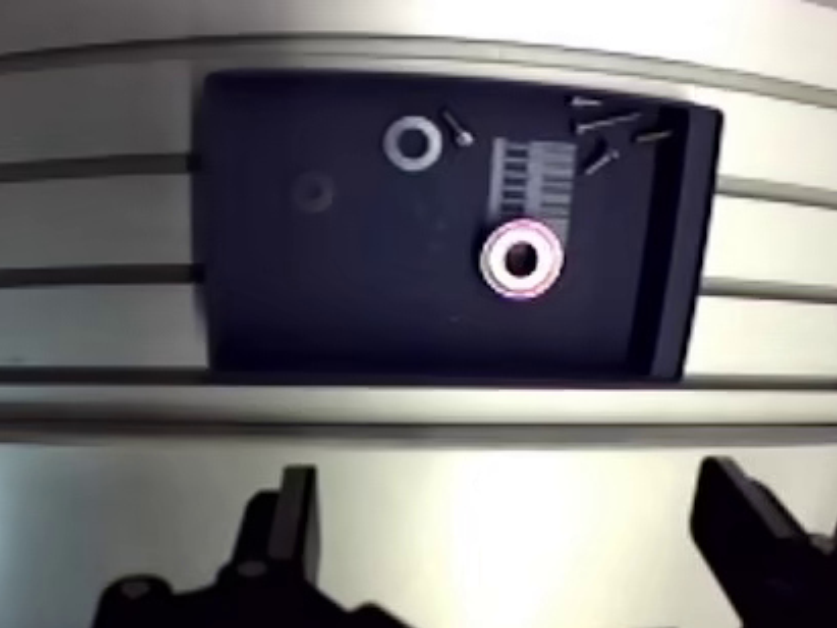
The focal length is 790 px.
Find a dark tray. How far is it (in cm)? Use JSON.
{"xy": [347, 294], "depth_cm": 33.8}
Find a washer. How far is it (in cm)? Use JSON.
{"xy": [408, 123], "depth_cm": 30.5}
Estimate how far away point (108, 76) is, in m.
0.300
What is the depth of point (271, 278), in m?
0.333
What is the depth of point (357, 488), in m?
0.379
